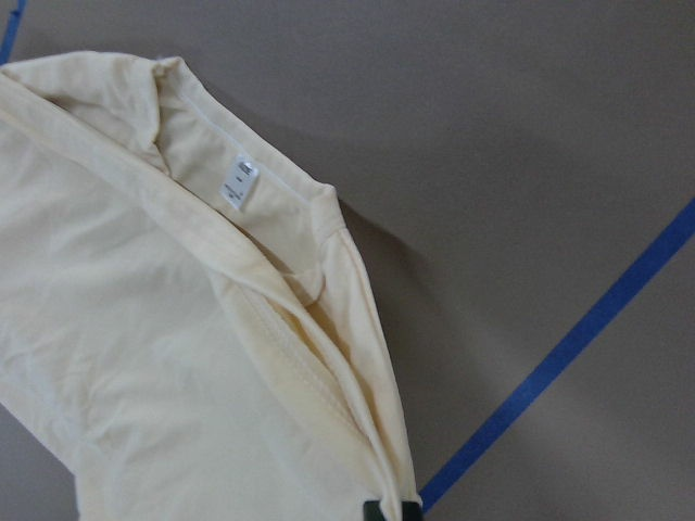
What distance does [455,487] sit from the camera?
265 millimetres

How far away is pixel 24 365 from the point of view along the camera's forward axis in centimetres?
35.4

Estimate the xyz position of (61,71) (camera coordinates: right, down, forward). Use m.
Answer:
(-0.173, -0.113, 0.301)

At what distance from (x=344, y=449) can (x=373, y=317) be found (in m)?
0.06

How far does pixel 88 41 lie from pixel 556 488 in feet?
1.20

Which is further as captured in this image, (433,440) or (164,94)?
(164,94)

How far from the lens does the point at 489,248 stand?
0.790 feet

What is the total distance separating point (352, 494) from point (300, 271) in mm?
110

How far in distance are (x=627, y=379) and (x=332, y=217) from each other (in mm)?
155

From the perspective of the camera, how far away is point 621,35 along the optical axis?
208mm

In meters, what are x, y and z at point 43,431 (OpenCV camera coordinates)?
(-0.220, 0.125, 0.361)

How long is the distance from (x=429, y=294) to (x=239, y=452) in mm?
142

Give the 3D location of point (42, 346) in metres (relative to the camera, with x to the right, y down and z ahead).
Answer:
(-0.211, 0.061, 0.345)

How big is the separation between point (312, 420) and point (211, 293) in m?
0.11

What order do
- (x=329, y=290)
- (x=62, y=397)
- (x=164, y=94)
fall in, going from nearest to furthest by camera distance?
(x=329, y=290), (x=164, y=94), (x=62, y=397)

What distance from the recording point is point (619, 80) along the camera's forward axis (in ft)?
0.69

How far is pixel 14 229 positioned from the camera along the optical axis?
0.34 m

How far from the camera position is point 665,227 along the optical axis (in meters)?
0.21

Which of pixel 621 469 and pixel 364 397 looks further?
pixel 621 469

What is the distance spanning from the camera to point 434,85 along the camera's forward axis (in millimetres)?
239

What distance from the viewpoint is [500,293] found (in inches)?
9.53

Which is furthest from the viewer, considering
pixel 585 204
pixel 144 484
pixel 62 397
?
pixel 62 397

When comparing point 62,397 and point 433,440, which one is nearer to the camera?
point 433,440
